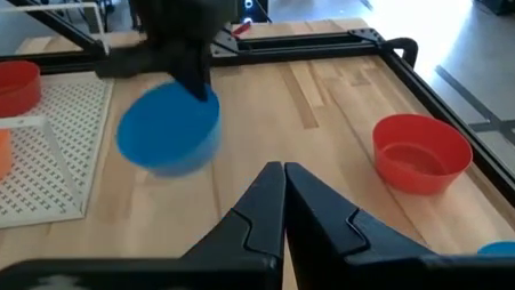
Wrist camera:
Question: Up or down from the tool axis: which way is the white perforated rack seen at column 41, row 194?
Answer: down

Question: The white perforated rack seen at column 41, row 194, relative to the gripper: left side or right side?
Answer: left

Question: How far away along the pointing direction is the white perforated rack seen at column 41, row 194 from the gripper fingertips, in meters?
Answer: 0.29 meters

